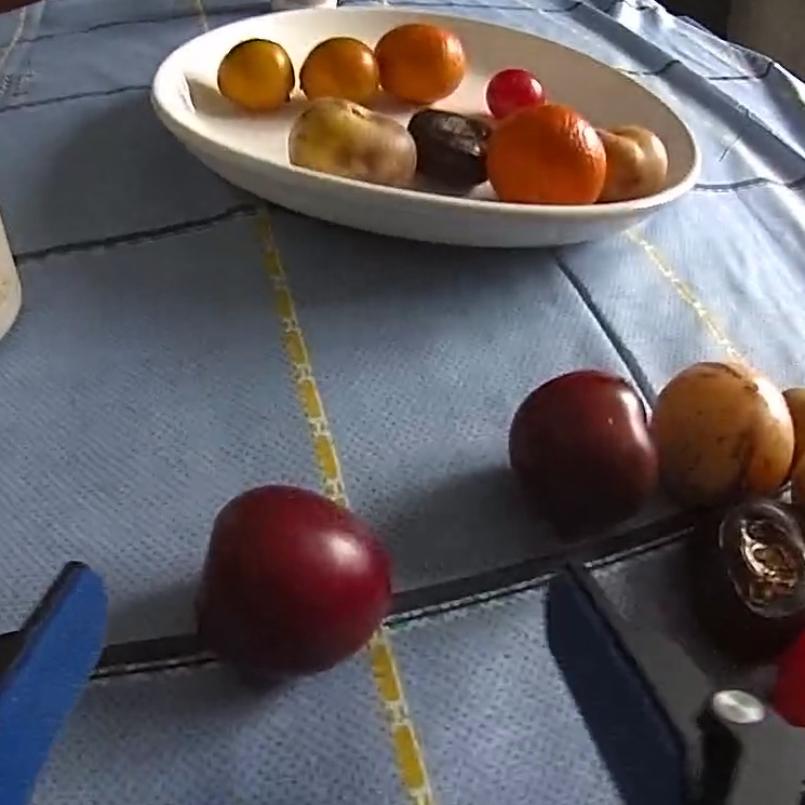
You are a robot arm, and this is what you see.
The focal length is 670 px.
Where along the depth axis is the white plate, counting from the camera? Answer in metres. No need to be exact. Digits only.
0.34
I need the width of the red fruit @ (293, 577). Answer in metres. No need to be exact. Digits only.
0.04
